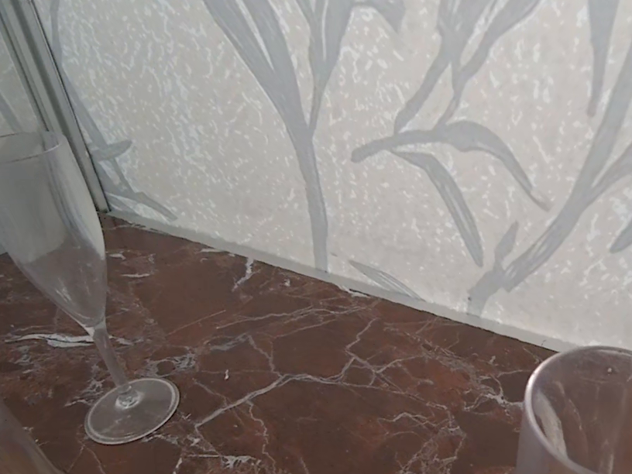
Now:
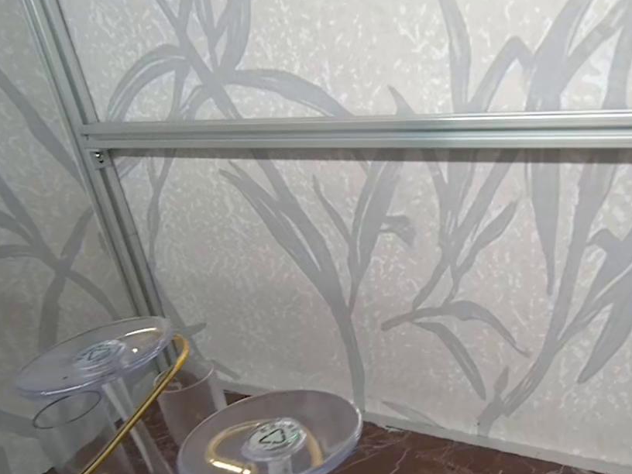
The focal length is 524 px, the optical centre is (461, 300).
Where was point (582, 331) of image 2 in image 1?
[629, 176]
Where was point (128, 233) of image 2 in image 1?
[20, 0]
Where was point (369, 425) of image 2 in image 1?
[328, 286]
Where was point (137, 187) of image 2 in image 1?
out of view
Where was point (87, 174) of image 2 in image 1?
out of view
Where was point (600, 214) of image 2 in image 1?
out of view
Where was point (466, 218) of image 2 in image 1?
out of view
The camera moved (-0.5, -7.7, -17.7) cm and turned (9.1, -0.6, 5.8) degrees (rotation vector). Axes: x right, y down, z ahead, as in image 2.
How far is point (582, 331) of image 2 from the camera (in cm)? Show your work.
In image 1: (629, 176)
Lens distortion: small, but non-square pixels can throw off triangulation
Depth by eye ≈ 62.8 cm
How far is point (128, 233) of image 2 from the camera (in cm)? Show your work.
In image 1: (20, 0)
Lens distortion: small, but non-square pixels can throw off triangulation
Depth by eye ≈ 84.6 cm
